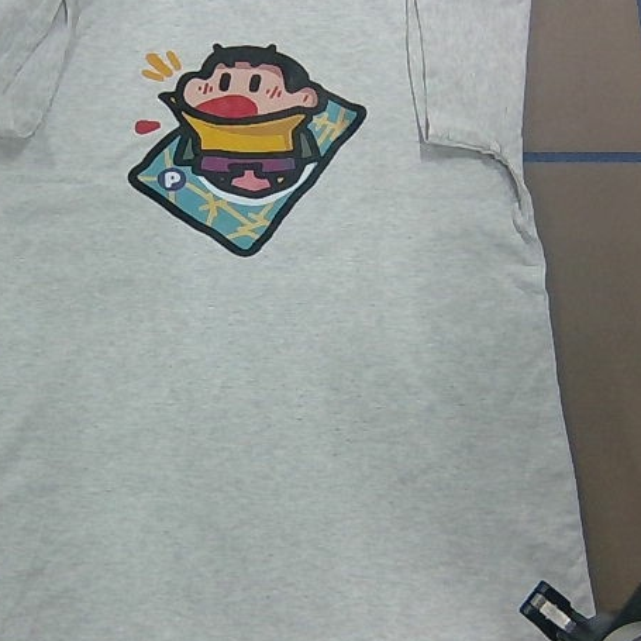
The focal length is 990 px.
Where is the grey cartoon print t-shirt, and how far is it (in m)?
(234, 331), 0.839 m
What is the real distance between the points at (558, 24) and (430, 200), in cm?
23.4
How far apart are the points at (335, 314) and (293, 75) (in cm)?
24.1
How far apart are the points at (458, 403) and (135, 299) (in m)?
0.287
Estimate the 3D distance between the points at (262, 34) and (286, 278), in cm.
24.9
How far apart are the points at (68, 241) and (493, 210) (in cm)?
38.0
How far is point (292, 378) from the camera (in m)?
0.824
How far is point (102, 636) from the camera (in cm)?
74.7
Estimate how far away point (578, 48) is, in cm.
94.4
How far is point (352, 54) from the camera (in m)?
0.937
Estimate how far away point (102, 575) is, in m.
0.766
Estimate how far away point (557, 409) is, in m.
0.815
